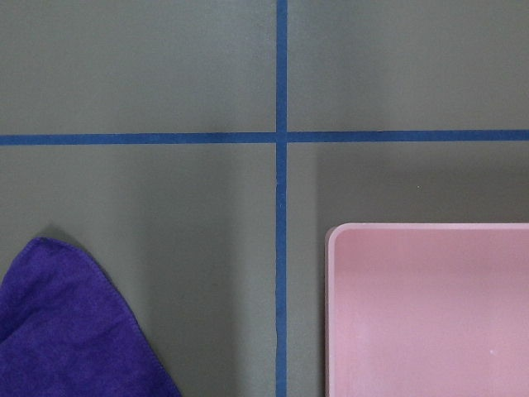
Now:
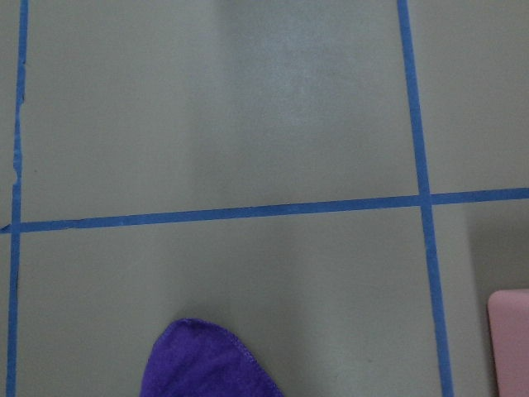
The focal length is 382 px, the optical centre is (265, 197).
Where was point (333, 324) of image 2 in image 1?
[184, 250]
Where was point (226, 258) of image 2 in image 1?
[87, 182]
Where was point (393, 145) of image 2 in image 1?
[255, 81]
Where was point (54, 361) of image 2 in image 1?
out of view
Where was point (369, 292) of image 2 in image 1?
[220, 221]
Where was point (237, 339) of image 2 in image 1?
[92, 259]
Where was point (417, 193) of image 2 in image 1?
[274, 130]
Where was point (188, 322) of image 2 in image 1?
[45, 242]
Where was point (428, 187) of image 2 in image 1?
[285, 126]
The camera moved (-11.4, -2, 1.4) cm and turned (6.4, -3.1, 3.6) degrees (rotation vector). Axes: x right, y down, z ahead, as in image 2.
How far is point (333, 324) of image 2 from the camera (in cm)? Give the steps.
Match in image 1: (184, 250)
Lens distortion: small
Corrected for the turn = (184, 250) rotated by (-6.4, 3.1, -3.6) degrees = (209, 298)
Disparity in x = 209 - 333 = -124 px
Pixels from centre = 209 - 265 = -56 px
Depth = (focal length * move right - pixels from centre * move ahead) / disparity = (382 * (-11.4) - (-56) * 1.4) / (-124) = (-4354.8 - (-78.4)) / (-124) = -4276.4 / (-124) = 34.5 cm
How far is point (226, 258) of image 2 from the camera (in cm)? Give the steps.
Match in image 1: (87, 182)
Lens distortion: small
Corrected for the turn = (87, 182) rotated by (-6.4, 3.1, -3.6) degrees = (112, 235)
Disparity in x = 112 - 226 = -114 px
Pixels from centre = 112 - 265 = -153 px
Depth = (focal length * move right - pixels from centre * move ahead) / disparity = (382 * (-11.4) - (-153) * 1.4) / (-114) = (-4354.8 - (-214.2)) / (-114) = -4140.6 / (-114) = 36.3 cm
